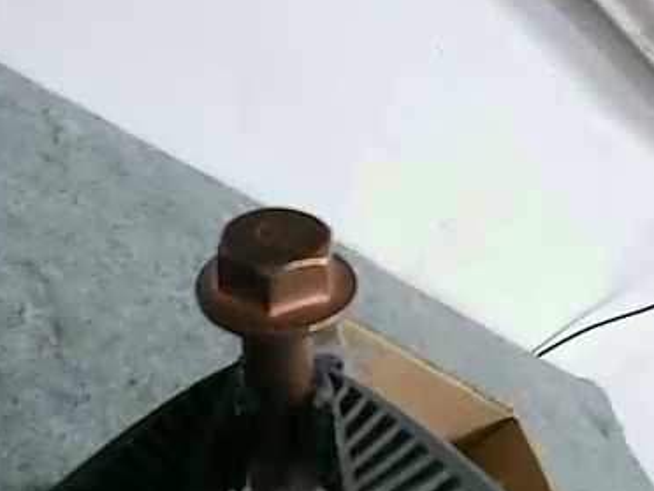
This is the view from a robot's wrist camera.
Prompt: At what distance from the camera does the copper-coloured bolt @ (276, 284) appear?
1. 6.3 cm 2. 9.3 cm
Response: 2

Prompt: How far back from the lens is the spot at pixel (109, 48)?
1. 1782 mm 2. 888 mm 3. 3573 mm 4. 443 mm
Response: 4

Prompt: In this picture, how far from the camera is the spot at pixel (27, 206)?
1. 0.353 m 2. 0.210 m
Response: 1

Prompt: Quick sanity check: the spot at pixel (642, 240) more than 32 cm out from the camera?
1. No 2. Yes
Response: 2

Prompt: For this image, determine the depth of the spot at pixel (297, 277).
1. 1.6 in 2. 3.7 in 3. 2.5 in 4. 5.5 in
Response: 2

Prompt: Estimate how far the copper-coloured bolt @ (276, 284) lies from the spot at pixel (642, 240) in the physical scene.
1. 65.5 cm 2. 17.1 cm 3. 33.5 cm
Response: 1

